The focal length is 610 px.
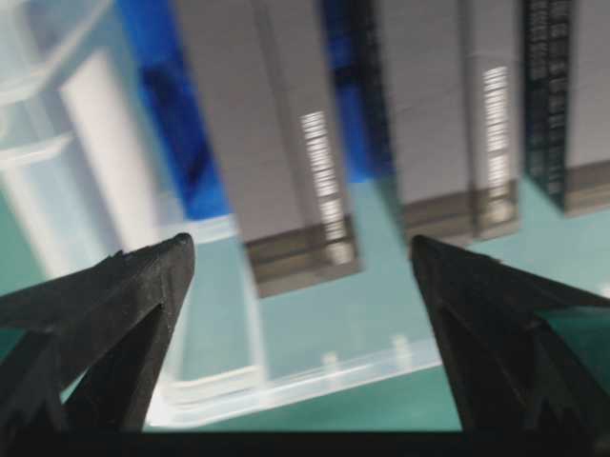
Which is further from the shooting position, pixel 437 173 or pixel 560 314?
pixel 437 173

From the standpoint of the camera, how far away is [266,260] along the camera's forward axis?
0.281m

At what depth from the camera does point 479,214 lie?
0.283 metres

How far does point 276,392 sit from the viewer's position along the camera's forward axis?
0.835ft

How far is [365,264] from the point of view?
315 mm

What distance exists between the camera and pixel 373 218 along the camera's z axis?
1.136 ft

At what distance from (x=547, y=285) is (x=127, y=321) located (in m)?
0.082

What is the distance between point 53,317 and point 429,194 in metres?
0.203

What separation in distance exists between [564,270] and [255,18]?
0.176m

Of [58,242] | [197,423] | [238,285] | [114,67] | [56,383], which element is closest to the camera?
[56,383]

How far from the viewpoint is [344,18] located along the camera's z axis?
301mm

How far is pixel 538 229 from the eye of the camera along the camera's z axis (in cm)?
30.5

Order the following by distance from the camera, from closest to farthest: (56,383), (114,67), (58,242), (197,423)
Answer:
1. (56,383)
2. (58,242)
3. (197,423)
4. (114,67)

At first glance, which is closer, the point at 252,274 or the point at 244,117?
the point at 244,117

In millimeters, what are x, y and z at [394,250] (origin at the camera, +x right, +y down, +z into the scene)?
(52, 14, 319)

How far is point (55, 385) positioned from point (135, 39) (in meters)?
0.246

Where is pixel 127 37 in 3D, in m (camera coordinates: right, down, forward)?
(-0.084, -0.094, 0.304)

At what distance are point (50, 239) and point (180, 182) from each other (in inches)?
5.51

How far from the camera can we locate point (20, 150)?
0.642 ft

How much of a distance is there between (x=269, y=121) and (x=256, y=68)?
0.023m

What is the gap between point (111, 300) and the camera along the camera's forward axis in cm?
11.3

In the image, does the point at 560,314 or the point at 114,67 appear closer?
the point at 560,314

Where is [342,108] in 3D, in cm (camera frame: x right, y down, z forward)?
(2.5, -6.2, 32.4)
